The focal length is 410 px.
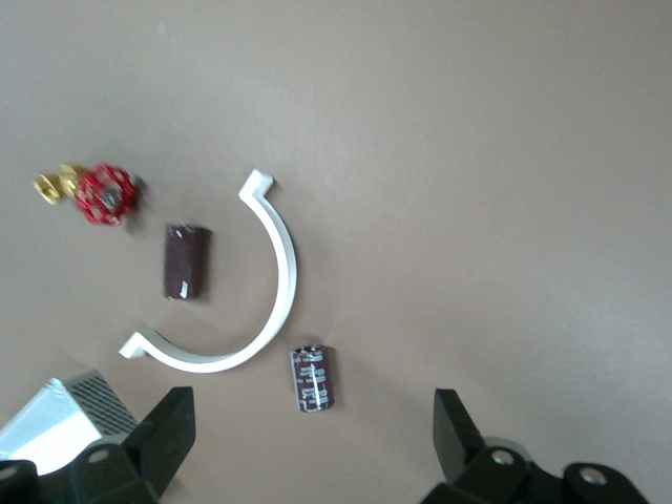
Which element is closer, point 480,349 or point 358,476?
point 480,349

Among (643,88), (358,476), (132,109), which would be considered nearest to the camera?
(643,88)

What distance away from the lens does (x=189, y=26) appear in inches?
13.57

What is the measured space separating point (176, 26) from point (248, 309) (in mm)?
250

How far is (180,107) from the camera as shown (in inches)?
13.78

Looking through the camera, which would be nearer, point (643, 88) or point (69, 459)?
point (643, 88)

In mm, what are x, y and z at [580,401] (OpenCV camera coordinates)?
(181, 109, 303)

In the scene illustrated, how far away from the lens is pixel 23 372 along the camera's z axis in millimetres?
394

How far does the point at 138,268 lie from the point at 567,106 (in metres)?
0.38

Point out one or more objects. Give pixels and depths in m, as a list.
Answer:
- dark brown capacitor [313,379]: 0.314 m
- white clip [288,278]: 0.318 m
- silver box [65,406]: 0.343 m

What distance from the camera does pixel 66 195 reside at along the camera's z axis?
0.35 m

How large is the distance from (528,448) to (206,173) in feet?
1.12

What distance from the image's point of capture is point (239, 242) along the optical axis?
0.35m

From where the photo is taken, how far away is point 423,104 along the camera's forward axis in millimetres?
312

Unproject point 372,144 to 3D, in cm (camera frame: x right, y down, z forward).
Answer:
(2.6, -8.8, 32.1)

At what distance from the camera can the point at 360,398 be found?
333 millimetres

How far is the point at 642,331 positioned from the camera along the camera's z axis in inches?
11.52

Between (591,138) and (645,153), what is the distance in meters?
0.04
